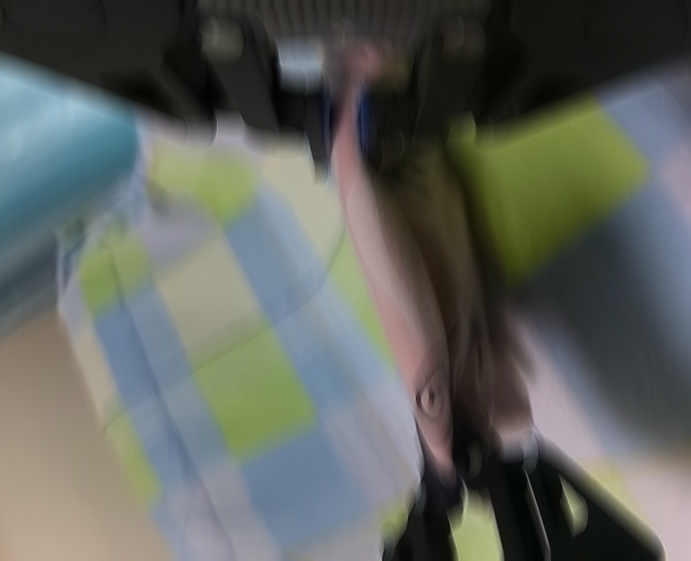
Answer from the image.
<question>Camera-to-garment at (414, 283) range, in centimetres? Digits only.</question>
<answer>13.9</answer>
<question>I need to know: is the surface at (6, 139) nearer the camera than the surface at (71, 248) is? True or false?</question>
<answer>true</answer>
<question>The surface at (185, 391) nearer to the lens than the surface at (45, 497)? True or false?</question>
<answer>true</answer>
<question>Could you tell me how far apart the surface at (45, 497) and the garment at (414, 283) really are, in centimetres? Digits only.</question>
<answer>110.2</answer>
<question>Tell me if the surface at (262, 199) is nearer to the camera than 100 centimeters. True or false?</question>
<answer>true</answer>
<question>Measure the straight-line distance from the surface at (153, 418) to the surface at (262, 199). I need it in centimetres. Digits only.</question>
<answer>40.0</answer>
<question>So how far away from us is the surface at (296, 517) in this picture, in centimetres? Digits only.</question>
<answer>53.2</answer>
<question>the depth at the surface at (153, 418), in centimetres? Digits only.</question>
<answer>59.0</answer>
